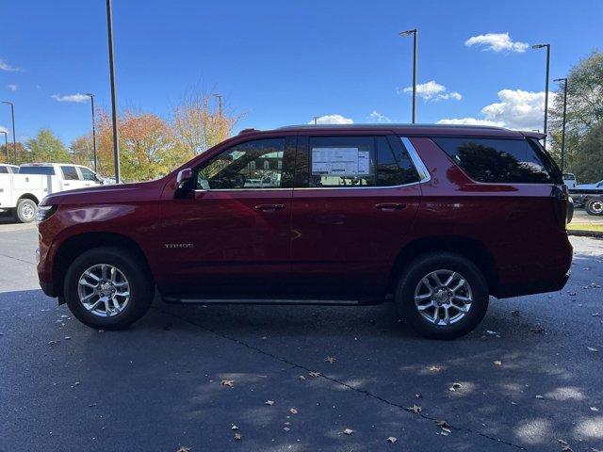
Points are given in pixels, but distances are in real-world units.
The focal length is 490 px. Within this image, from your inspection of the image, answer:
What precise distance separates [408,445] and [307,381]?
1.03 m

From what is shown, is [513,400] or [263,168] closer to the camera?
[513,400]

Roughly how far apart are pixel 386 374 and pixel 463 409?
0.70 metres

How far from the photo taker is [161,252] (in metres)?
4.58

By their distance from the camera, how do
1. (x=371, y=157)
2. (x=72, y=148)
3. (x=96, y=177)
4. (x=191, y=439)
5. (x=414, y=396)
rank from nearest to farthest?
(x=191, y=439)
(x=414, y=396)
(x=371, y=157)
(x=96, y=177)
(x=72, y=148)

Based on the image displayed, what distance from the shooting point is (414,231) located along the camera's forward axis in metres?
4.43

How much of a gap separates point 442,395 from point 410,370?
0.46m

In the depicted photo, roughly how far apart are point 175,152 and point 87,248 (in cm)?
2279

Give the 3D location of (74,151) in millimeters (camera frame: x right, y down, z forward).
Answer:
(-30276, -10008, 65125)

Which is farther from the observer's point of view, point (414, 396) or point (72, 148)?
point (72, 148)

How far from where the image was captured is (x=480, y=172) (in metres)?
4.48

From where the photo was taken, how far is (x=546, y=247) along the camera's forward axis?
4.46 metres

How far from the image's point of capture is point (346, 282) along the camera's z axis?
15.0 feet

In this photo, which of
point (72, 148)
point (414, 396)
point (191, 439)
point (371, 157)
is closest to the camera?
point (191, 439)

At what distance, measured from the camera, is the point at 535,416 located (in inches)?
125

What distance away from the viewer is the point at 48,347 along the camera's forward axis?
14.6 ft

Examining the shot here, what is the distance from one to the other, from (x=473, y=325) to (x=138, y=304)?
126 inches

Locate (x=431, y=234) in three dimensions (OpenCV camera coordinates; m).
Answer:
(1.19, 0.08, 4.44)

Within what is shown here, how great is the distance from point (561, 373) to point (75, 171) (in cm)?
1856

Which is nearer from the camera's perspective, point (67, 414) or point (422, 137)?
point (67, 414)

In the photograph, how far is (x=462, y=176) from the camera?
445 centimetres

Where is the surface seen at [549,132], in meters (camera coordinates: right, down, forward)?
(25.71, -9.71, 50.47)

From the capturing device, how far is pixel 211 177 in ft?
15.1
